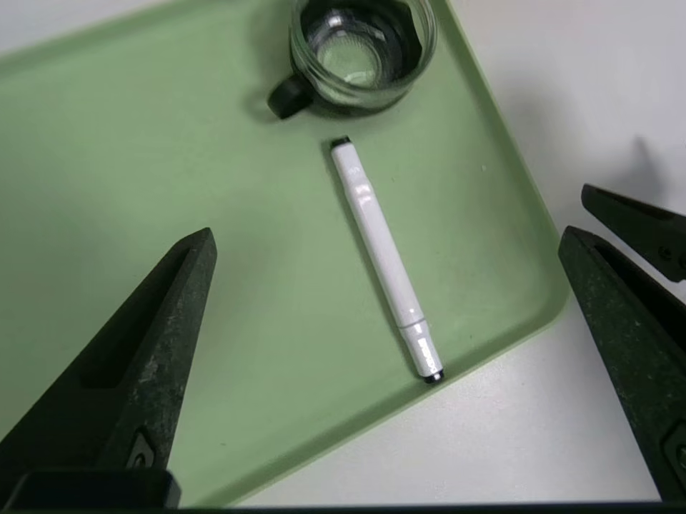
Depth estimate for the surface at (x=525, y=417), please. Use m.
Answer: Depth: 0.295 m.
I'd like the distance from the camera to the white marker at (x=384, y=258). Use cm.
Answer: 27.4 cm.
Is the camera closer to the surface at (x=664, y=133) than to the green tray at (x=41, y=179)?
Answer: No.
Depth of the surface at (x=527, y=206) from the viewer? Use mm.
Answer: Estimated at 302 mm.
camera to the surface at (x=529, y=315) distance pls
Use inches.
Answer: 11.7 in, roughly.
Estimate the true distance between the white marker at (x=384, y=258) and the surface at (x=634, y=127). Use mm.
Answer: I'd say 213 mm.
